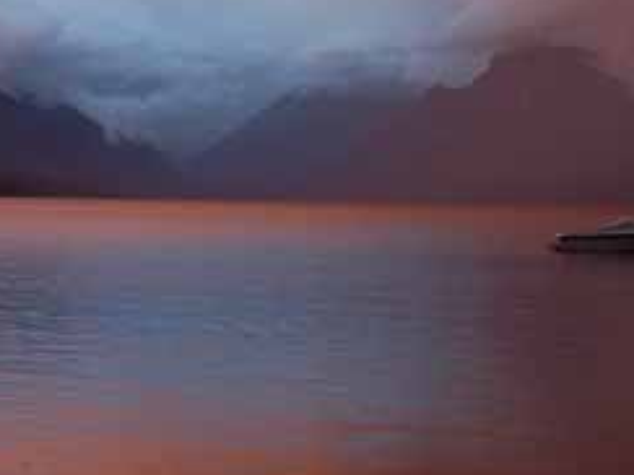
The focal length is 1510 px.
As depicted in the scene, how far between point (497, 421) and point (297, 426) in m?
4.82

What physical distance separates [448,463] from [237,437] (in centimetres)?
436

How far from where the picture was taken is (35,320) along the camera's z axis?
56077 mm

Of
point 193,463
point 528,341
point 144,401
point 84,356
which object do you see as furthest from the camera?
point 528,341

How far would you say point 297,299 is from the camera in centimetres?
7088

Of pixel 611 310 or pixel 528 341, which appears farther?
pixel 611 310

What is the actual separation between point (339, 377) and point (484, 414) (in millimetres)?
6612

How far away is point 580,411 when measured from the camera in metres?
35.5

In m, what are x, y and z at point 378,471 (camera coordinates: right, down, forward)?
(1.02, 3.95, 26.16)

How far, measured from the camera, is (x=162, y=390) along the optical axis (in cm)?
3654

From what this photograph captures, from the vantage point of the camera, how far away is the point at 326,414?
3296cm

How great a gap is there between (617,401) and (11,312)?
28.8 meters

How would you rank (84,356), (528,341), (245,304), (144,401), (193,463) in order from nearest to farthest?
(193,463)
(144,401)
(84,356)
(528,341)
(245,304)

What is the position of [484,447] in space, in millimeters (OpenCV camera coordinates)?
(3164, 3981, 29392)

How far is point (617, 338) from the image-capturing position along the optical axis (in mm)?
55456

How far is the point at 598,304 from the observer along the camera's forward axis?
7349cm

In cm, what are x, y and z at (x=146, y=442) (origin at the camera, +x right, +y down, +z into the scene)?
(-320, 384, 2859)

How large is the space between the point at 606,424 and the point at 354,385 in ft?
23.6

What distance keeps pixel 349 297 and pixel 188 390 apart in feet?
124

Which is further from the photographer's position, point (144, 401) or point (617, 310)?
point (617, 310)

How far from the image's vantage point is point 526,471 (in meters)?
27.0

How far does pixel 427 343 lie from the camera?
1991 inches

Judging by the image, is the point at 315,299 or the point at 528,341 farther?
the point at 315,299
